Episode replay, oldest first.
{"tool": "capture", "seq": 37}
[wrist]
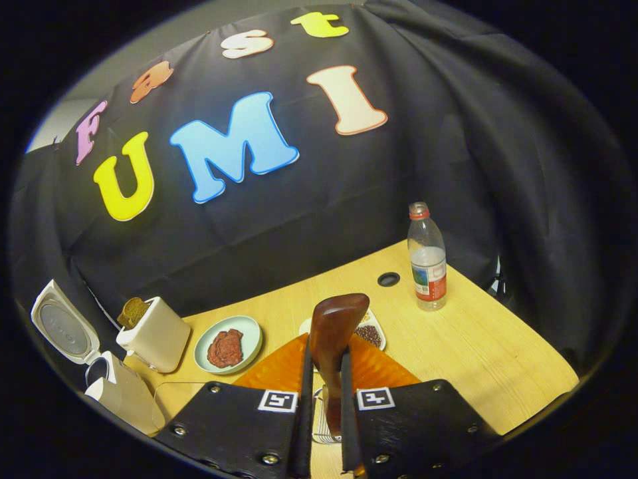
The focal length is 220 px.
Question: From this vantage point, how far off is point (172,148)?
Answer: about 19.4 inches

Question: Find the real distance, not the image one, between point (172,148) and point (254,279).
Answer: about 22.2 inches

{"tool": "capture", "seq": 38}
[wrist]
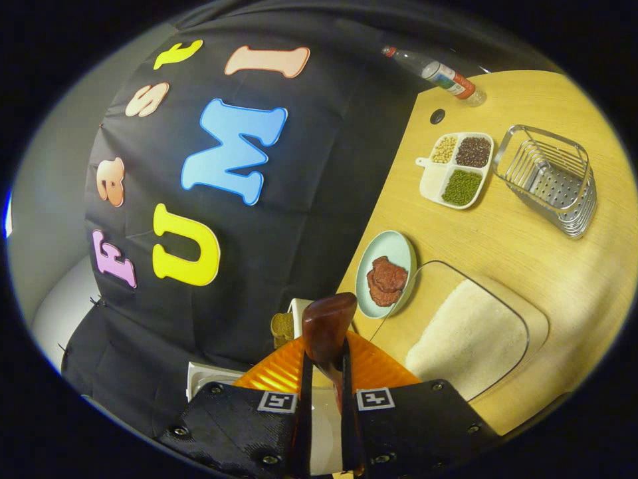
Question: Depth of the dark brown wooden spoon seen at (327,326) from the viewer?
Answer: about 3.8 inches

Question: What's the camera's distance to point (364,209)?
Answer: about 25.7 inches

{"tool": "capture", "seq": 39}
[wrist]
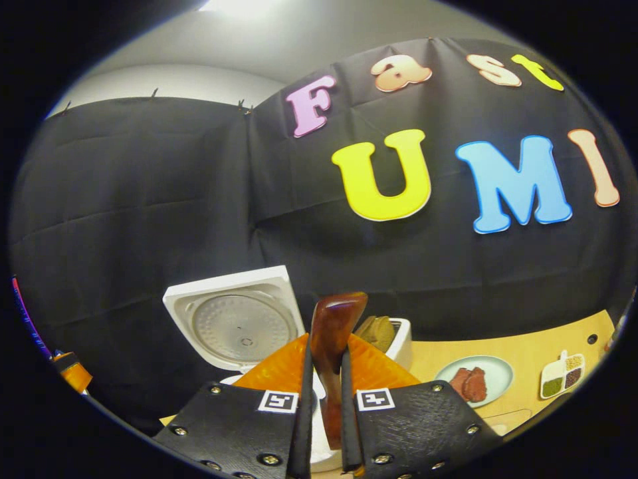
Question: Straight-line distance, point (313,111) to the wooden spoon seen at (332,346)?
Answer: about 35.6 inches

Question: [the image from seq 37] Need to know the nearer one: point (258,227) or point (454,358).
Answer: point (454,358)

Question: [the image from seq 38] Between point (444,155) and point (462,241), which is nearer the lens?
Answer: point (462,241)

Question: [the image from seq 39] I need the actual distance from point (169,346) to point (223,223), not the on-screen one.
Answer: about 31.1 inches

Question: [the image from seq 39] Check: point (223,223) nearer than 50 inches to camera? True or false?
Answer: true

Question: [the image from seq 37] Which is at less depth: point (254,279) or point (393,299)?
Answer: point (393,299)

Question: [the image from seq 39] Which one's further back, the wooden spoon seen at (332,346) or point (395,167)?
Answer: point (395,167)

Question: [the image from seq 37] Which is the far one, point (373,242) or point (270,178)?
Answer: point (373,242)

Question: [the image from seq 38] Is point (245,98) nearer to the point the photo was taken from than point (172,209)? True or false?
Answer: true

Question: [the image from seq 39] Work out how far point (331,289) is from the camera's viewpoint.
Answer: about 31.0 inches

